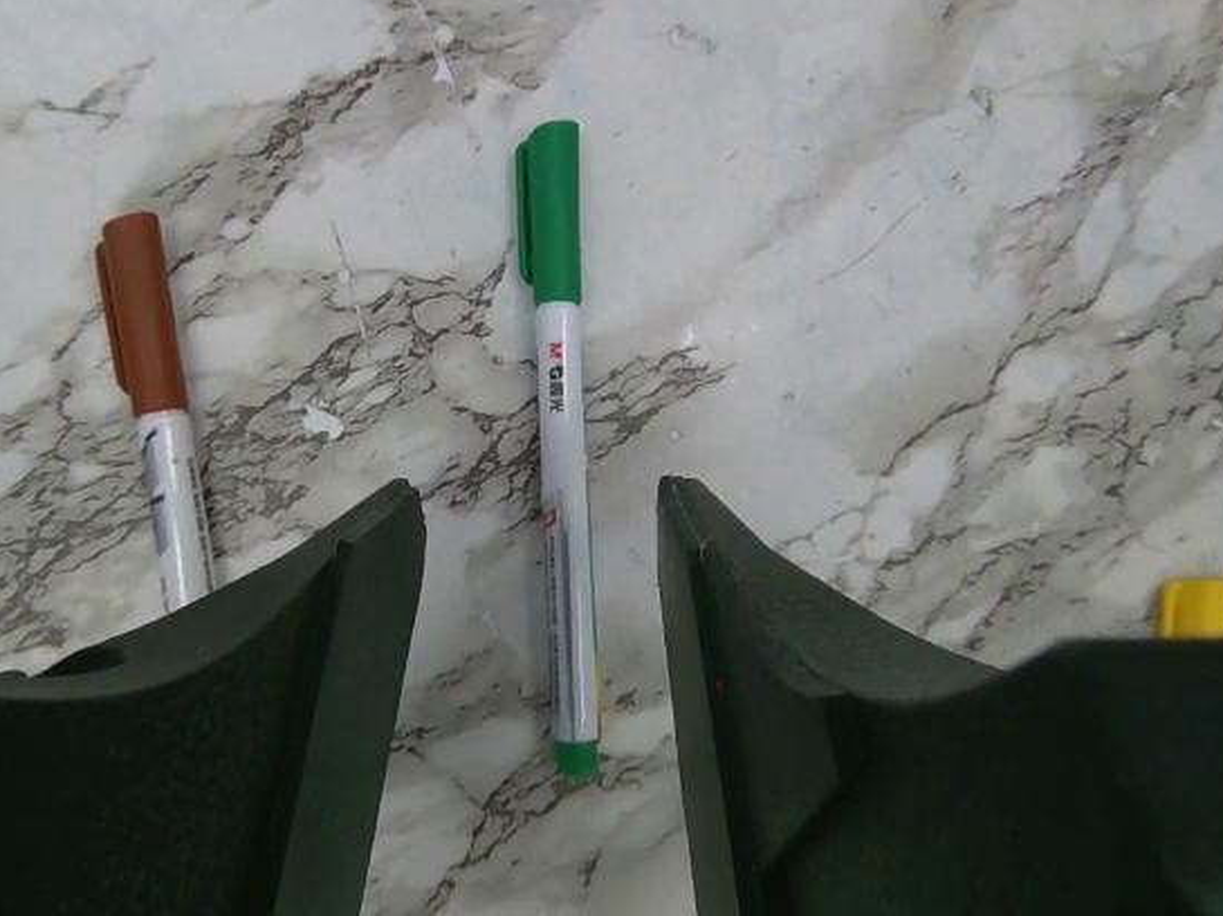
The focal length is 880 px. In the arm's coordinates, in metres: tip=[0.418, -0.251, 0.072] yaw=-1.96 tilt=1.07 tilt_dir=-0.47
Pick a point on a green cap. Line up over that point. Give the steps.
Green cap: pixel (550, 248)
Going straight down, the gripper lands at: (514, 511)
Error right in the image ~ 0.007 m
Error up in the image ~ 0.057 m
Image right, in the arm's axes = (cos(yaw), sin(yaw)) = (cos(-1.96), sin(-1.96)) = (-0.379, -0.925)
Image up, in the arm's axes = (-sin(yaw), cos(yaw)) = (0.925, -0.379)
Move = error right * image right + error up * image up = 0.007 * (-0.379, -0.925) + 0.057 * (0.925, -0.379) = (0.050, -0.028) m
Target = tip + move = (0.418, -0.251) + (0.050, -0.028) = (0.468, -0.279) m
Length of the move = sqrt(0.050**2 + (-0.028)**2) = 0.057 m
Lined up already (within 0.02 m)? 0.057 >= 0.02, so no
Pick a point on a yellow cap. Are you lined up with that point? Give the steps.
Yellow cap: pixel (1197, 607)
Going straight down, the gripper lands at: (514, 511)
Error right in the image ~ 0.164 m
Error up in the image ~ -0.023 m
Image right, in the arm's axes = (cos(yaw), sin(yaw)) = (cos(-1.96), sin(-1.96)) = (-0.379, -0.925)
Image up, in the arm's axes = (-sin(yaw), cos(yaw)) = (0.925, -0.379)
Move = error right * image right + error up * image up = 0.164 * (-0.379, -0.925) + (-0.023) * (0.925, -0.379) = (-0.083, -0.143) m
Target = tip + move = (0.418, -0.251) + (-0.083, -0.143) = (0.335, -0.394) m
Length of the move = sqrt((-0.083)**2 + (-0.143)**2) = 0.165 m
Lined up (within 0.02 m)? 0.165 >= 0.02, so no
